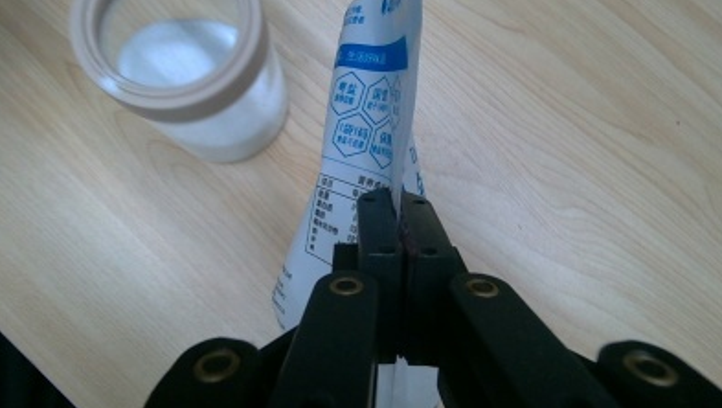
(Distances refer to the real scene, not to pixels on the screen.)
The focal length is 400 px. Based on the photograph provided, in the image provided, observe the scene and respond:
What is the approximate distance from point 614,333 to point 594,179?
0.322 ft

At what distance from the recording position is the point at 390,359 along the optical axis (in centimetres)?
8.4

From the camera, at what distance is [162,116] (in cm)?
16.5

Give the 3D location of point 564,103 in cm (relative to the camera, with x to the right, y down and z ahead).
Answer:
(13.6, -6.7, 26.7)

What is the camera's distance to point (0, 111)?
24.6 cm

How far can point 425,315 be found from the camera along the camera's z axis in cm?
8.2

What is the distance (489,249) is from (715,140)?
0.569ft

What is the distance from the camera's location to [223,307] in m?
0.236

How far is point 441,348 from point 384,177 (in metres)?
0.059

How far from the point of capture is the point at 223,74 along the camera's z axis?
0.162 metres

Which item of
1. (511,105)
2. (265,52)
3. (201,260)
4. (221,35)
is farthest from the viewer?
(511,105)

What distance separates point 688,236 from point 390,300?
0.271 meters

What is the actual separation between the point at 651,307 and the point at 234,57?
0.920ft

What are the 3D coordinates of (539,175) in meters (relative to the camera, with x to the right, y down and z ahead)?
(0.115, -0.018, 0.259)

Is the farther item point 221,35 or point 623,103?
point 623,103

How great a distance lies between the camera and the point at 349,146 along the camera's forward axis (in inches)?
5.03

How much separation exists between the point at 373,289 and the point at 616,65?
0.935ft

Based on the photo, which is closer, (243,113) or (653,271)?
(243,113)

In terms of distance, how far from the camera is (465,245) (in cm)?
25.0

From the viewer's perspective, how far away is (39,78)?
0.820ft

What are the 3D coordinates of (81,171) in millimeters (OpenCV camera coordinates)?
(-173, -20, 243)

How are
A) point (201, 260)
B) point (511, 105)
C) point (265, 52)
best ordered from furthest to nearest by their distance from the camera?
point (511, 105) > point (201, 260) > point (265, 52)
